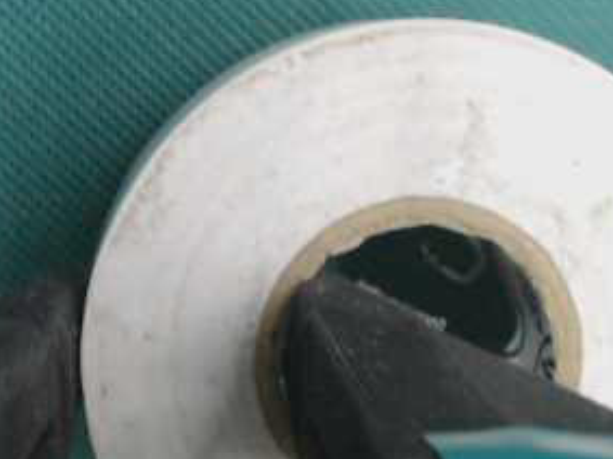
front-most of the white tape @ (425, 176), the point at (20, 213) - the white tape @ (425, 176)
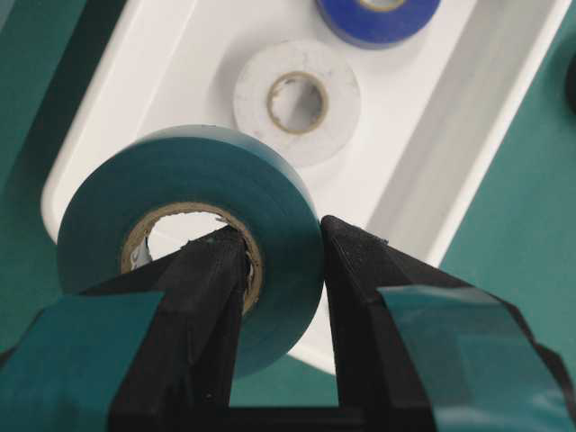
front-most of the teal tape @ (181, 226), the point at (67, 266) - the point at (67, 266)
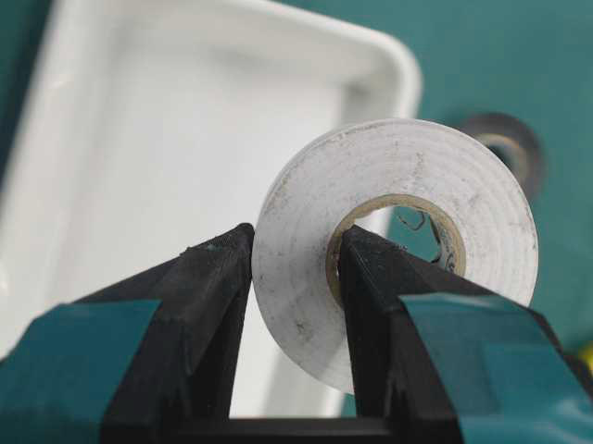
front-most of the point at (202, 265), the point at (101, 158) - the point at (202, 265)
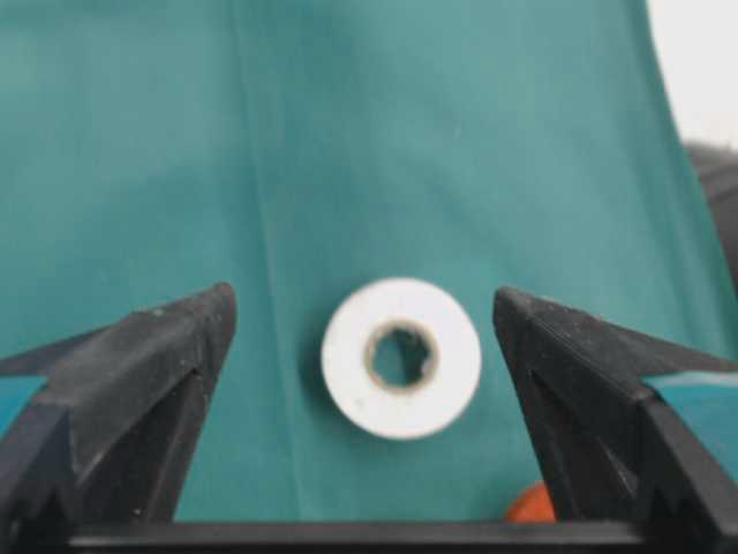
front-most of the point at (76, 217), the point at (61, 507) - the point at (61, 507)
